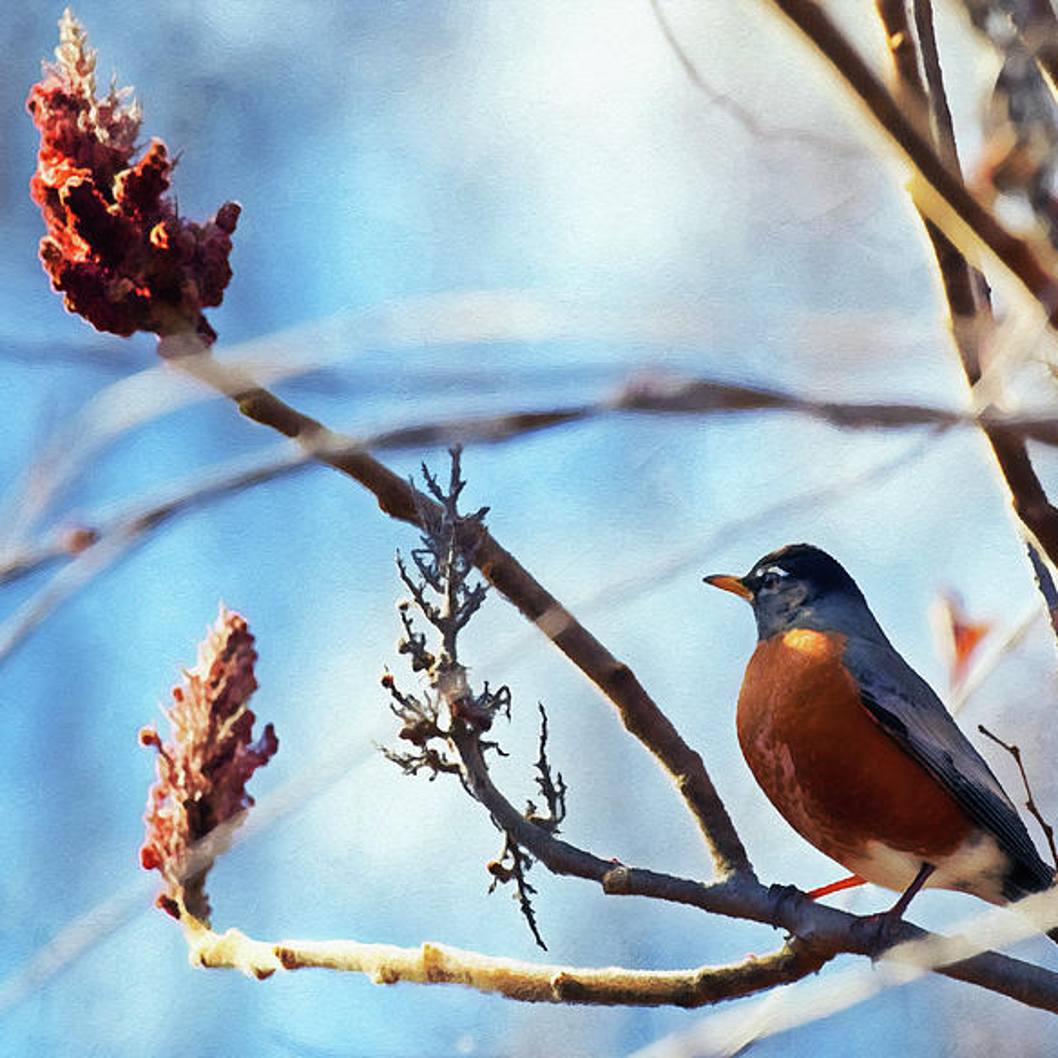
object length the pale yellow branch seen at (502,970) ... 246 millimetres.
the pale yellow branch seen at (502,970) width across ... 13 millimetres.
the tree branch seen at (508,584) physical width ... 14 millimetres.
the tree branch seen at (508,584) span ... 313 millimetres.
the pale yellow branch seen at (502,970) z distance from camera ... 1028 millimetres.
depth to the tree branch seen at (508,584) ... 1041 millimetres.
